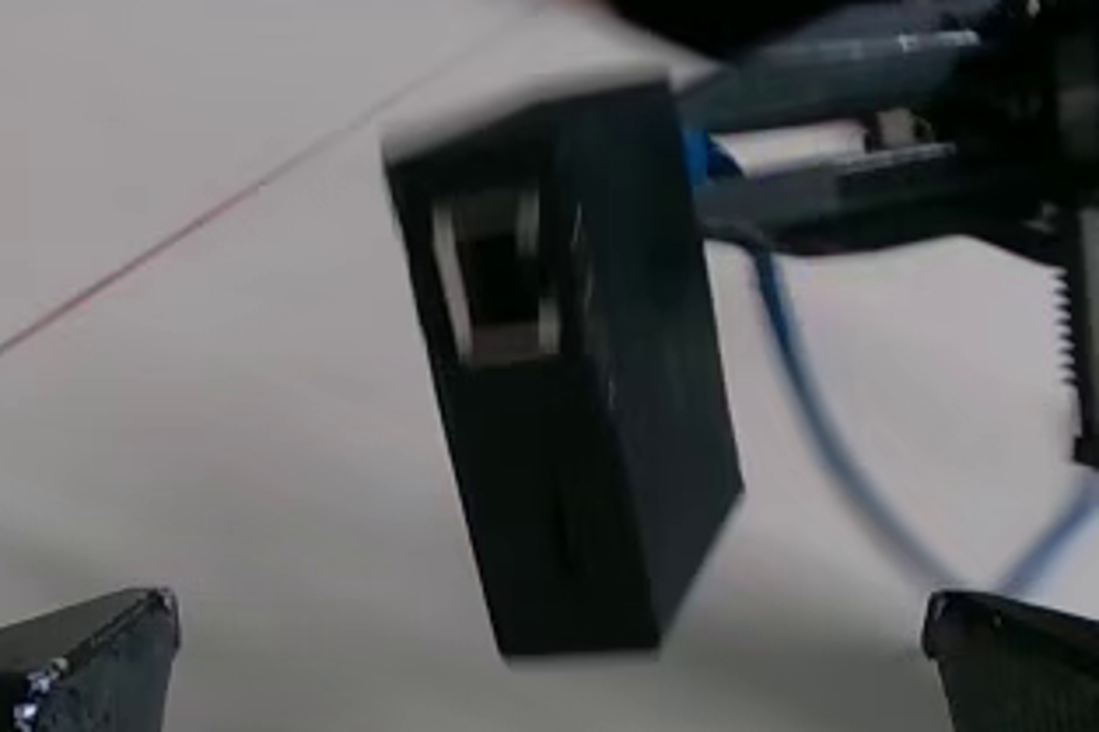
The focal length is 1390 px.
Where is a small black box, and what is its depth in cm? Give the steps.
Location: (547, 222)
Edge pixels: (525, 110), (644, 650)
Size in pixels = √((644 - 525)² + (650 - 110)²) = 553 px
Actual size ≈ 5.7 cm
Depth = focal length · actual size / size in pixels = 1390 · 5.7 / 553 = 14.3 cm
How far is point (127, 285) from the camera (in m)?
0.369
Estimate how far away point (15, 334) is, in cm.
33.8
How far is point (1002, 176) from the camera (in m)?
0.211
